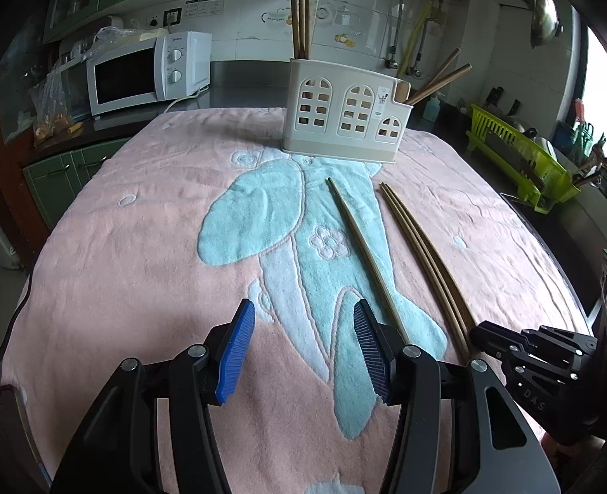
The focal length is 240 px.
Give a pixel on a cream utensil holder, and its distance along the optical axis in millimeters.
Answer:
(343, 113), 299 millimeters

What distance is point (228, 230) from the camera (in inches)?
8.42

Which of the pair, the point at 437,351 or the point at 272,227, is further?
the point at 272,227

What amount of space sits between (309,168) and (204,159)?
14.9 centimetres

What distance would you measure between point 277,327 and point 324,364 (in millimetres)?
41

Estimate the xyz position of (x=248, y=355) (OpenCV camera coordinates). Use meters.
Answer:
(-0.035, 0.069, 0.140)

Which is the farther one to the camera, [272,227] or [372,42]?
[372,42]

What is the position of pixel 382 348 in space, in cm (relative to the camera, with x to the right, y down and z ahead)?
(2.7, 3.5, 7.5)

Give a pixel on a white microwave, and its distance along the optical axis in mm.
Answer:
[147, 70], 489 mm

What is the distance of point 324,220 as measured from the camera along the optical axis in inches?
9.54

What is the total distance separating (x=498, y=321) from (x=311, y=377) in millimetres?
200

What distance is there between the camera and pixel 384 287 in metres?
0.192

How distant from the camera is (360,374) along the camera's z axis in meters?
0.142

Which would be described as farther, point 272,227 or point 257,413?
point 272,227

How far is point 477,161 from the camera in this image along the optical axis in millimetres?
618

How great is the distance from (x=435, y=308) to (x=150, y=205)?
30.4cm

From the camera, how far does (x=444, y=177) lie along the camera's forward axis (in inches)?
14.99

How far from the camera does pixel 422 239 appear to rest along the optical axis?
0.801 feet

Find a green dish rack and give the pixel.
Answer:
(523, 156)

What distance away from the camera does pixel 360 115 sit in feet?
0.995
